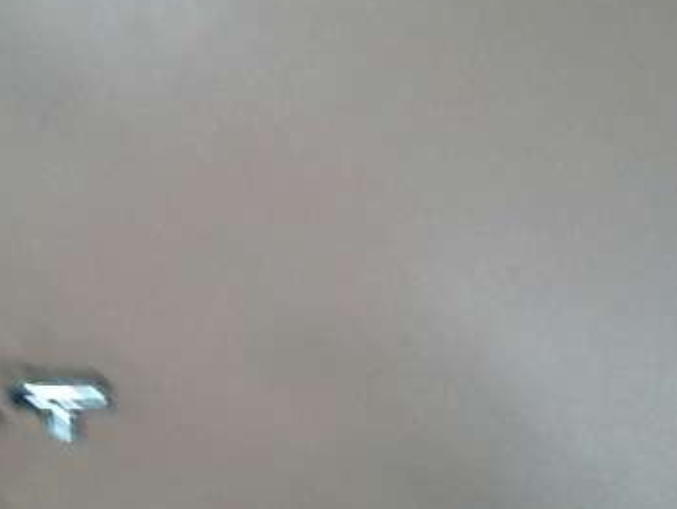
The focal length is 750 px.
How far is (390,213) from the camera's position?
46.1cm

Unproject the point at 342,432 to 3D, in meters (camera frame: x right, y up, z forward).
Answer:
(0.002, -0.114, 0.476)

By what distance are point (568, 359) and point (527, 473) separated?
0.078 metres

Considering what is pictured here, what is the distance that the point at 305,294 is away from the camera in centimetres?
46.3

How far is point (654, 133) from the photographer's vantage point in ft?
1.534

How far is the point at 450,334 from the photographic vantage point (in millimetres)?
474

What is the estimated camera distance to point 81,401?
0.446 m

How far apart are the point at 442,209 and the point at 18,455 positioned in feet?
1.026

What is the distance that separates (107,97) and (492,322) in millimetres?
272

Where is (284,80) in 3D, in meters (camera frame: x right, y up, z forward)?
(-0.033, 0.103, 0.446)

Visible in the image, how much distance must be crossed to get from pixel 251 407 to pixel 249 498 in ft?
0.203

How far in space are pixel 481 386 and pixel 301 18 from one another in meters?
0.250

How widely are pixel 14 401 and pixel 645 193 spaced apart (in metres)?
0.408

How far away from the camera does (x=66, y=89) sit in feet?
1.429

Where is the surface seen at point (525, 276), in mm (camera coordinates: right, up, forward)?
(113, -14, 473)

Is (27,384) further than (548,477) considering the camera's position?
No

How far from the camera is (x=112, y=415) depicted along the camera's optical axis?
1.514 ft

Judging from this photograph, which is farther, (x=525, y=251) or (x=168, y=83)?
(x=525, y=251)

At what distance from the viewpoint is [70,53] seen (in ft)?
1.421

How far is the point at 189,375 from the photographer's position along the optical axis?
463 mm

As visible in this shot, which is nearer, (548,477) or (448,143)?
(448,143)
